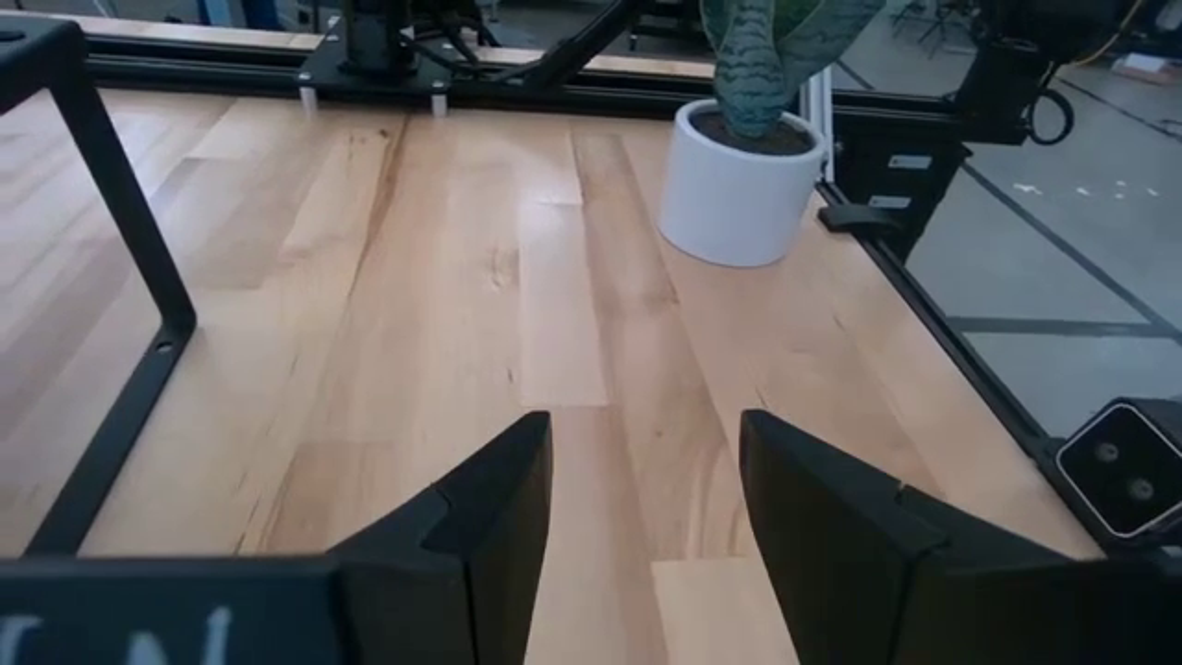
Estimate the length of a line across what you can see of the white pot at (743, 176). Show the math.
Physical size ≈ 8.8 cm
Edges: (668, 173), (808, 198)
Apparent size = sqrt((808 - 668)^2 + (198 - 173)^2) = 142 px
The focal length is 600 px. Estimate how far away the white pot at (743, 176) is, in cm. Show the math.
Distance from the camera = focal length * physical size / apparent size = 600 * 8.8 / 142 = 37.2 cm
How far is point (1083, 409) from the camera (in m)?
1.63
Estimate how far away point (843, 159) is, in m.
0.60
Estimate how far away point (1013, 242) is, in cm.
234.0
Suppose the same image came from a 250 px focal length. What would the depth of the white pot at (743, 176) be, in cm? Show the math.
Distance from the camera = focal length * physical size / apparent size = 250 * 8.8 / 142 = 15.5 cm
